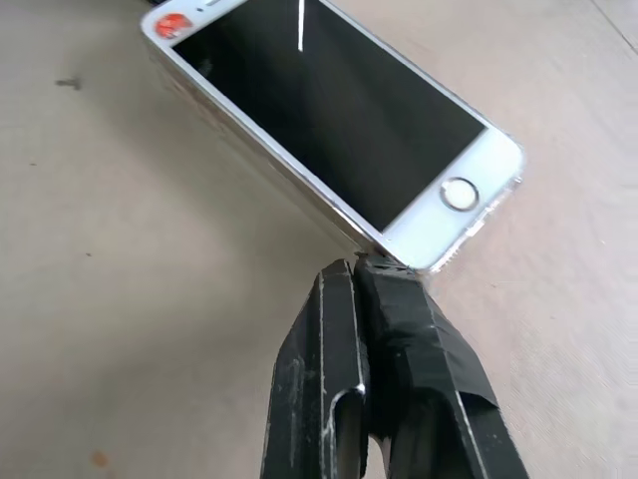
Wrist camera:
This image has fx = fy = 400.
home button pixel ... [460, 195]
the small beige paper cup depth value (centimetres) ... can't see any small beige paper cup
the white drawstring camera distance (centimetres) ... white drawstring not found
